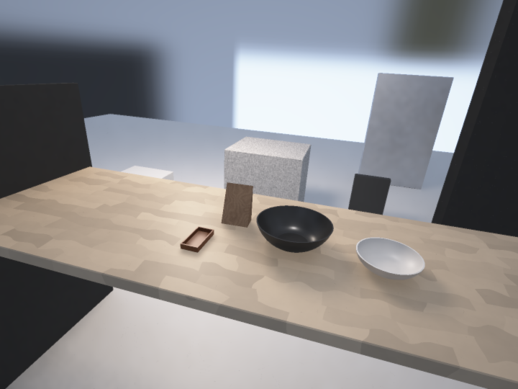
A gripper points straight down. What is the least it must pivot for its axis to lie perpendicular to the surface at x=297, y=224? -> approx. 44°
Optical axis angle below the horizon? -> approx. 23°
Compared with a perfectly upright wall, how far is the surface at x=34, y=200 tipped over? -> approx. 90°
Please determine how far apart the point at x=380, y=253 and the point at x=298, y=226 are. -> approx. 214 millimeters
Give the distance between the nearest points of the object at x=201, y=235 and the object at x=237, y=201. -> approx. 60 millimeters
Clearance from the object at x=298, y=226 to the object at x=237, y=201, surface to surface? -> approx. 48 millimeters
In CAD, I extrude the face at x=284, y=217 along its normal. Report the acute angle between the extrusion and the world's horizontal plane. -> approx. 35°
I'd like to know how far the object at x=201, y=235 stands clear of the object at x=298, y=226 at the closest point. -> approx. 117 millimeters
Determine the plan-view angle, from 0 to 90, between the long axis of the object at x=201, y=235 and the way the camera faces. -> approx. 15°
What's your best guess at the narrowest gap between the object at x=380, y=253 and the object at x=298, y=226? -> approx. 60 millimeters
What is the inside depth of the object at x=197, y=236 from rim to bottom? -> approx. 11 millimeters
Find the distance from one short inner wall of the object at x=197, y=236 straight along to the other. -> approx. 84 millimeters
